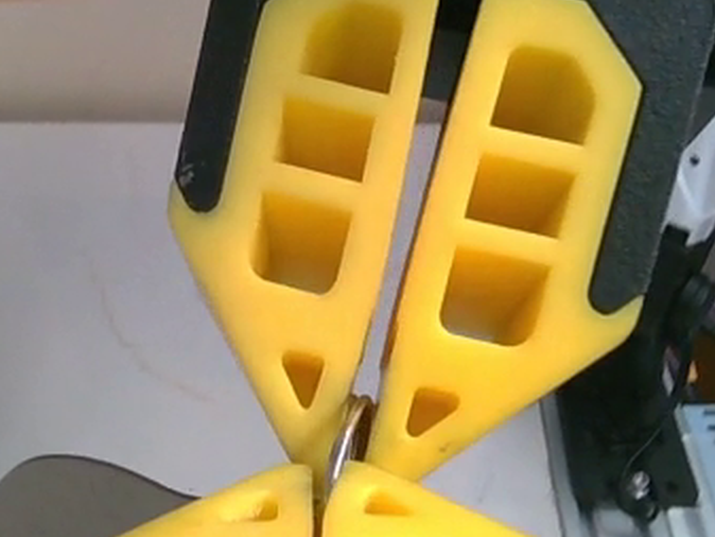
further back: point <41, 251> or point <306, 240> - Point <41, 251>
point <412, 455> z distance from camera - 9 centimetres
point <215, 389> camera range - 57 centimetres
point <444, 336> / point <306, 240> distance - 2 centimetres
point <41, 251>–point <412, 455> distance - 62 centimetres
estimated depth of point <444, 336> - 9 centimetres
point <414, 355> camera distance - 9 centimetres
